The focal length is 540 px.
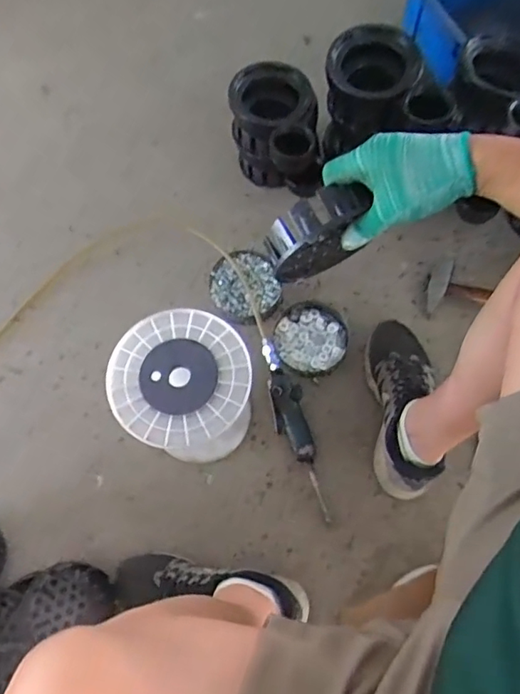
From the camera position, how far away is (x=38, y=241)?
104.1 cm

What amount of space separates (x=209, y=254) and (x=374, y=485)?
19.87 inches

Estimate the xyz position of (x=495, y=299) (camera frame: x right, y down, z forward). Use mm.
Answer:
(265, -53, 603)

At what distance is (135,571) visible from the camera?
815 mm

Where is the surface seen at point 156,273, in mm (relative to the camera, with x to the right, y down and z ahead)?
(-197, -140, 1020)

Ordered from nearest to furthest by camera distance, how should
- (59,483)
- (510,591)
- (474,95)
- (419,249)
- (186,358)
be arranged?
(510,591) → (186,358) → (474,95) → (59,483) → (419,249)

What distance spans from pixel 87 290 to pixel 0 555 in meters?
0.47

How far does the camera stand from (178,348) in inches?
28.88

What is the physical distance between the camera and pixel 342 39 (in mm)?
814

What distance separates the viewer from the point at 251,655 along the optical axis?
0.42m

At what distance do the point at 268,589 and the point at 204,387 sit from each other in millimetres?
292

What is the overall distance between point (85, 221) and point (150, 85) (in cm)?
36.8

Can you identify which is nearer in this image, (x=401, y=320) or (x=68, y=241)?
(x=401, y=320)

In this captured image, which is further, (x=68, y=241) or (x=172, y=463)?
(x=68, y=241)

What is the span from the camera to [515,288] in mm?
572

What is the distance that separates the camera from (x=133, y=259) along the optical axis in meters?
1.02

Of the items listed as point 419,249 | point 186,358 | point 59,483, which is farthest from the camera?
point 419,249

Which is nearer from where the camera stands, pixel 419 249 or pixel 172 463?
pixel 172 463

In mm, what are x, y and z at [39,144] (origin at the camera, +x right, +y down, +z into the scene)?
(-420, -387, 1023)

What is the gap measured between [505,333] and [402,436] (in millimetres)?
257

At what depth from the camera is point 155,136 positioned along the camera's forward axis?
1.22m

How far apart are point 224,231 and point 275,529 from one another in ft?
1.80

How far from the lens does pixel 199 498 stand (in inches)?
34.49
